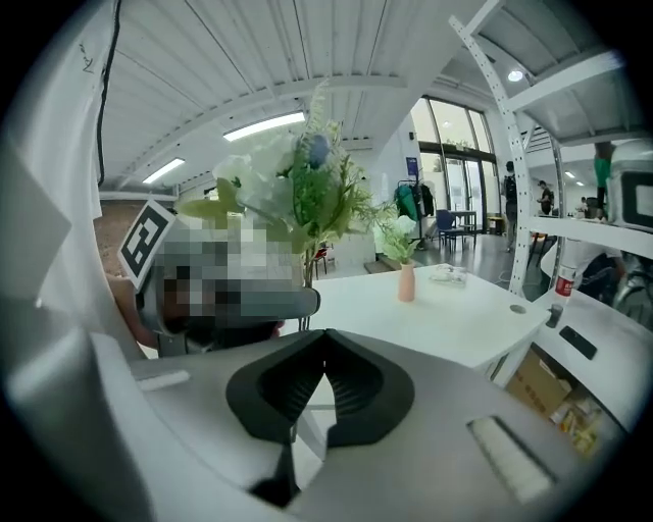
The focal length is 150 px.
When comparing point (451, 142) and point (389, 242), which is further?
point (451, 142)

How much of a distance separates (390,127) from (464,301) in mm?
3245

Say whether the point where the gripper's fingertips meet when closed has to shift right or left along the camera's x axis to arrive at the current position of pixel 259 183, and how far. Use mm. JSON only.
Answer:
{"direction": "left", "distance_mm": 48}

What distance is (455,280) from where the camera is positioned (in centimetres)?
54.0

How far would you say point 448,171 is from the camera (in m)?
3.385

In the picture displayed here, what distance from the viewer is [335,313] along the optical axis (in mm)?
491

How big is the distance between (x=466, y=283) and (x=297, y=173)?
73.7 cm

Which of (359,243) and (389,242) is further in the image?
(359,243)

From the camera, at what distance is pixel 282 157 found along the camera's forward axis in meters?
0.105

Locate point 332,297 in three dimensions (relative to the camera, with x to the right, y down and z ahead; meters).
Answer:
(0.018, 0.164, 0.604)

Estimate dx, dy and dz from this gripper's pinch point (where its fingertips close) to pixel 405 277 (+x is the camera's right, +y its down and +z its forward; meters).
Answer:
(0.270, 0.020, 0.380)

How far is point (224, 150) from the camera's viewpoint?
2.498m

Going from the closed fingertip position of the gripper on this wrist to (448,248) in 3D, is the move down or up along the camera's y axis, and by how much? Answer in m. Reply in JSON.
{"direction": "up", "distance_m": 0.239}

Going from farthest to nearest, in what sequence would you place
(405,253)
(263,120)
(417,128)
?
(417,128)
(263,120)
(405,253)

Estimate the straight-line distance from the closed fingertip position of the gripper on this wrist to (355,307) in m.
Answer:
0.431

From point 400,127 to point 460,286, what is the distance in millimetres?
4342

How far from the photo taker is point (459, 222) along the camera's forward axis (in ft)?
9.728

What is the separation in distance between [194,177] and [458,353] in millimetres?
5339

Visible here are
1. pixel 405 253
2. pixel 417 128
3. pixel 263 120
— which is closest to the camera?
pixel 405 253

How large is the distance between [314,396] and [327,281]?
55.3 cm

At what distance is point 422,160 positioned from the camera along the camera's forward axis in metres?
3.340

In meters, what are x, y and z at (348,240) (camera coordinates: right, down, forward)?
(0.448, -0.346, 3.277)

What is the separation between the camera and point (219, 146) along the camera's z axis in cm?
229.1

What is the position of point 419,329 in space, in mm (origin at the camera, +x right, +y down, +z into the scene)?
(242, 194, 348)

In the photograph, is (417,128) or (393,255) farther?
(417,128)

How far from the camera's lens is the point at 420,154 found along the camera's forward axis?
3.302 metres

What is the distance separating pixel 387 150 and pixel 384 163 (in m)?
0.366
